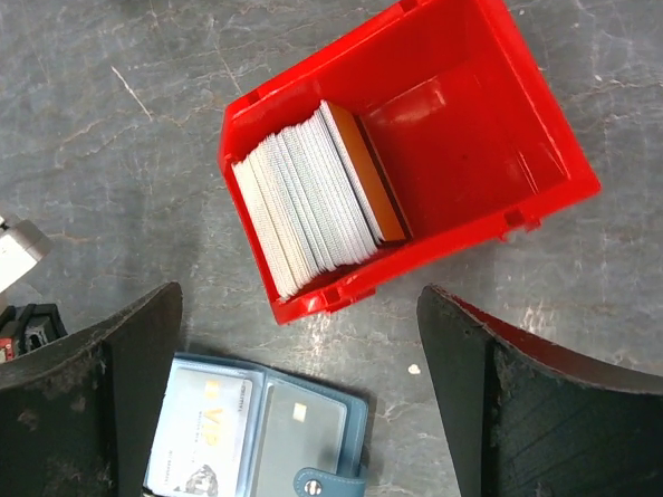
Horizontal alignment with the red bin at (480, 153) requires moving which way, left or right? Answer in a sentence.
From the hand's current position, the red bin at (480, 153) is to the right.
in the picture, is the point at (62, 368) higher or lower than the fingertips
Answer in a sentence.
The point at (62, 368) is lower in the picture.
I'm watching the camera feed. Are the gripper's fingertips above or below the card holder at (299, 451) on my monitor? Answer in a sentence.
In the photo, the gripper's fingertips are above the card holder at (299, 451).
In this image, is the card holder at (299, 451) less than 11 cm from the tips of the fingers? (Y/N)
N
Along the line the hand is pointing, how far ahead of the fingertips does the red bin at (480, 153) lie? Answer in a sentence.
Only counting the approach direction, the red bin at (480, 153) is forward of the fingertip plane by 12.5 cm.
